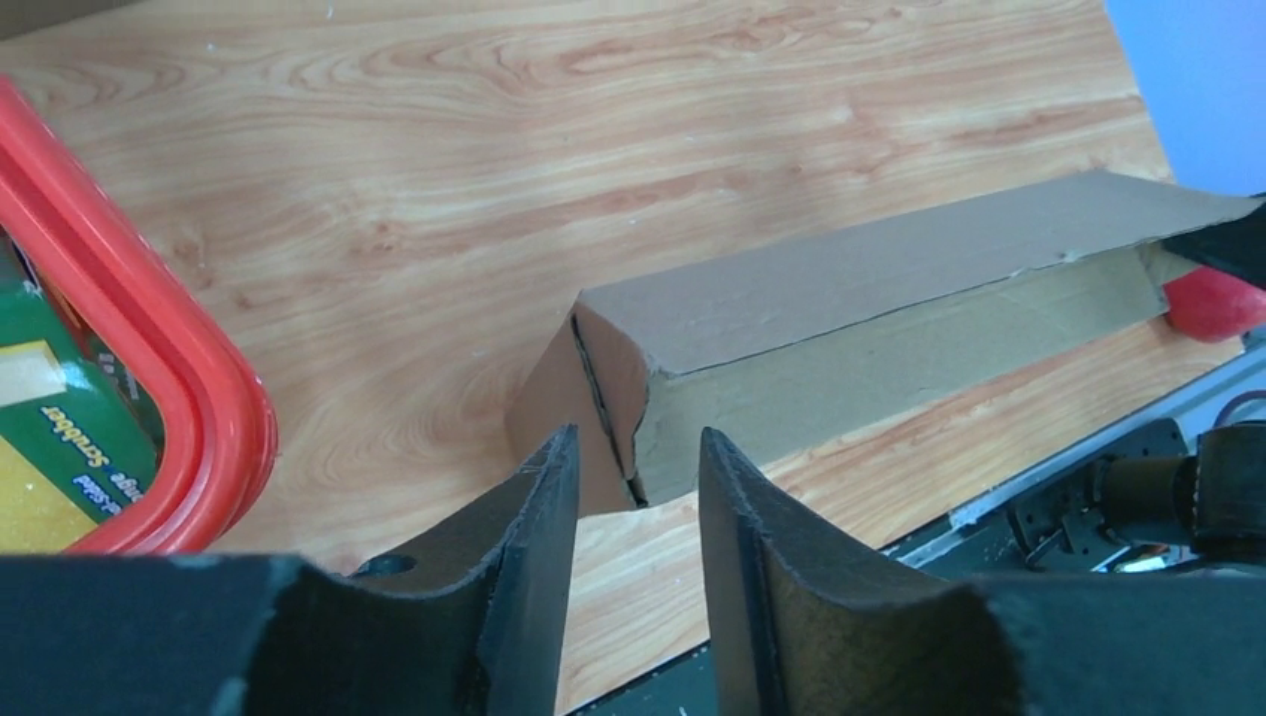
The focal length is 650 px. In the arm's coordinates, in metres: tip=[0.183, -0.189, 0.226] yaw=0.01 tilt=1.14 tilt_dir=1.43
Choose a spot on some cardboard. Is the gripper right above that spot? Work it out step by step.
Cardboard: at (784, 342)
Where the gripper would land: (593, 453)
Gap right in the picture ≈ 0.036 m
Gap up in the picture ≈ 0.026 m
Picture right, in the arm's axes = (cos(yaw), sin(yaw)) = (cos(0.01), sin(0.01)) = (1.000, 0.010)
Picture up, in the arm's axes = (-sin(yaw), cos(yaw)) = (-0.010, 1.000)
Move = gap right × picture right + gap up × picture up = 0.036 × (1.000, 0.010) + 0.026 × (-0.010, 1.000) = (0.036, 0.026) m
Goal = tip + move = (0.183, -0.189) + (0.036, 0.026) = (0.219, -0.163) m
Distance to move = √(0.036² + 0.026²) = 0.044 m
Lined up (within 0.02 m)? 0.044 ≥ 0.02, so no
